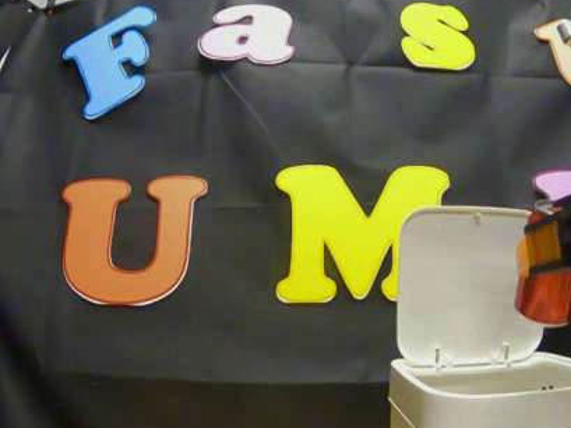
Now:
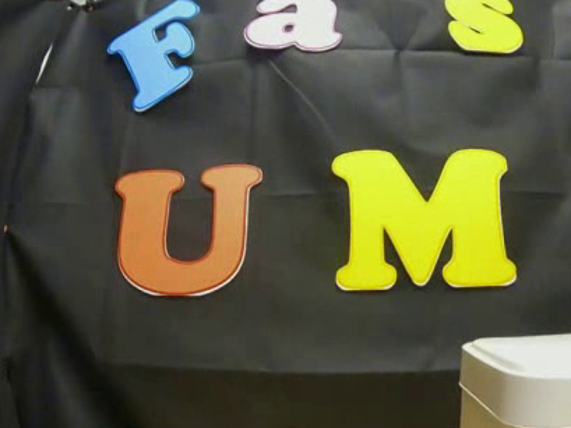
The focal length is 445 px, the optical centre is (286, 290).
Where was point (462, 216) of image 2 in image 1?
[402, 232]
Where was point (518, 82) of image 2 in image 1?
[467, 99]
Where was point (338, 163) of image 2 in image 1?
[282, 177]
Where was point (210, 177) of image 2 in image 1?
[156, 188]
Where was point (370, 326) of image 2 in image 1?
[308, 338]
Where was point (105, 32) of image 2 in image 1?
[62, 37]
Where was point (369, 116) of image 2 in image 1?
[316, 130]
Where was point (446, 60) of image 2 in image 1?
[396, 76]
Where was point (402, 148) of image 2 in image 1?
[346, 163]
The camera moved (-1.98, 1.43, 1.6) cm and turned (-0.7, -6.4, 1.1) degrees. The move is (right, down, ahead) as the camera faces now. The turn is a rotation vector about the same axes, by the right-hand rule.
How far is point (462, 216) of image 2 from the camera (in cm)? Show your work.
Same point in image 1: (402, 232)
Lens distortion: too large to triangulate
Depth ≈ 78.9 cm
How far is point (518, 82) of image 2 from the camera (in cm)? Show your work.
Same point in image 1: (467, 99)
Lens distortion: too large to triangulate
Depth ≈ 78.0 cm
